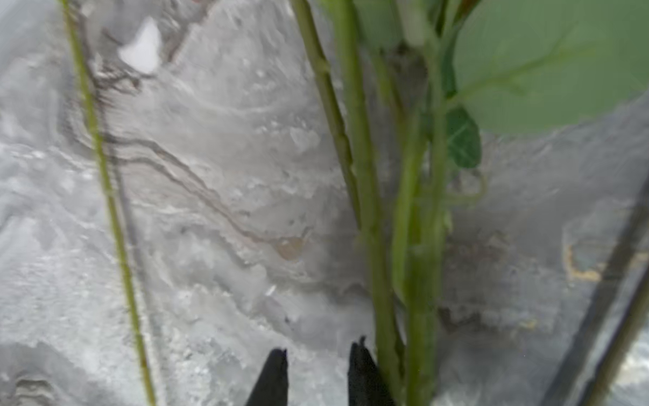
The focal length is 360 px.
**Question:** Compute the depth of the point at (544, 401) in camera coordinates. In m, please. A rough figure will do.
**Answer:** 0.10m

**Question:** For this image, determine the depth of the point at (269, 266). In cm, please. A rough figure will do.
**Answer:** 13cm

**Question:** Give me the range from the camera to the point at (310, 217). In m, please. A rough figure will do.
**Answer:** 0.12m

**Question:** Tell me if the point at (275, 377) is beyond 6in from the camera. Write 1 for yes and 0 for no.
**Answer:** 0

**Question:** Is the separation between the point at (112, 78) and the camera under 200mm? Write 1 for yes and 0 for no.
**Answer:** 1

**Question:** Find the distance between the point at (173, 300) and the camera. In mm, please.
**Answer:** 144mm

